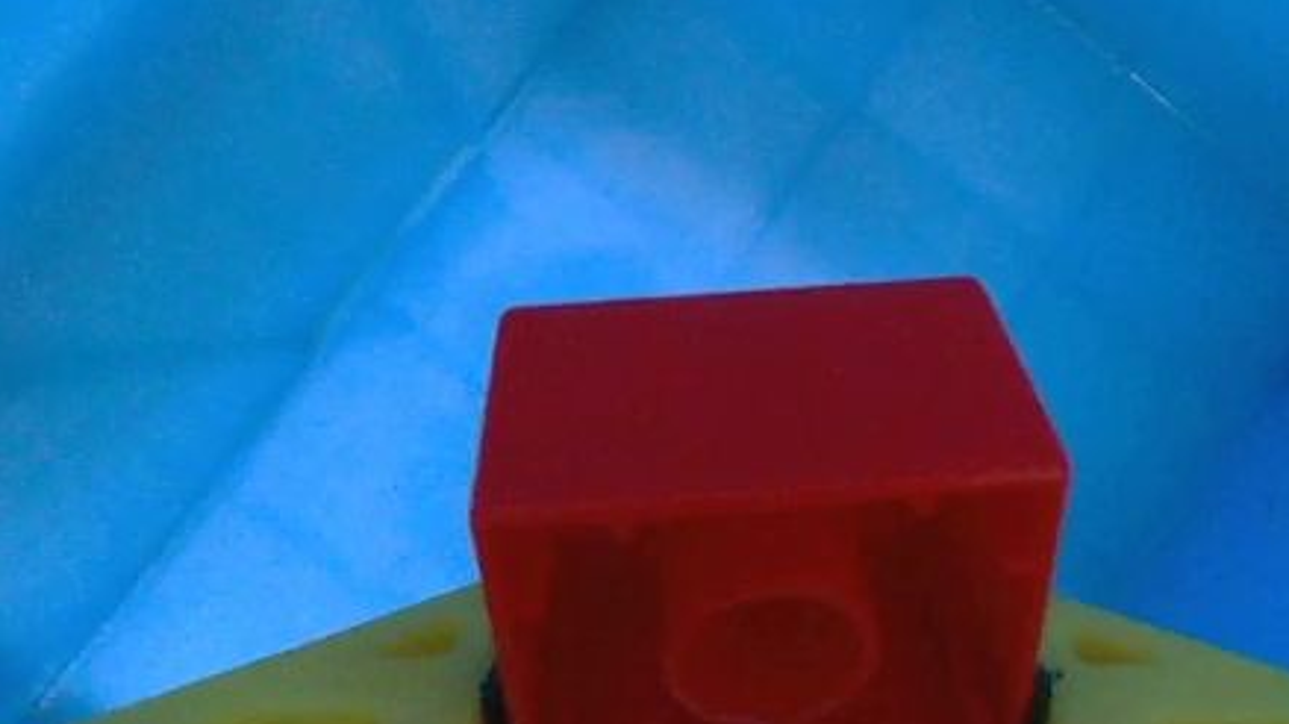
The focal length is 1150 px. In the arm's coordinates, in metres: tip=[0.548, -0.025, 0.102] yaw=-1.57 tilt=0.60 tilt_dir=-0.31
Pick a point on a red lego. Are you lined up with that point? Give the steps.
Red lego: at (766, 519)
Where the gripper would land if lowered vertically: (765, 645)
Gap right in the image: about -0.006 m
Gap up in the image: about 0.015 m
Image right, in the arm's axes = (cos(yaw), sin(yaw)) = (cos(-1.57), sin(-1.57)) = (0.001, -1.000)
Image up, in the arm's axes = (-sin(yaw), cos(yaw)) = (1.000, 0.001)
Move = gap right * image right + gap up * image up = -0.006 * (0.001, -1.000) + 0.015 * (1.000, 0.001) = (0.015, 0.006) m
Target = tip + move = (0.548, -0.025) + (0.015, 0.006) = (0.563, -0.019) m
Length of the move = sqrt(0.015^2 + 0.006^2) = 0.016 m
Lined up (within 0.02 m)? 0.016 < 0.02, so yes
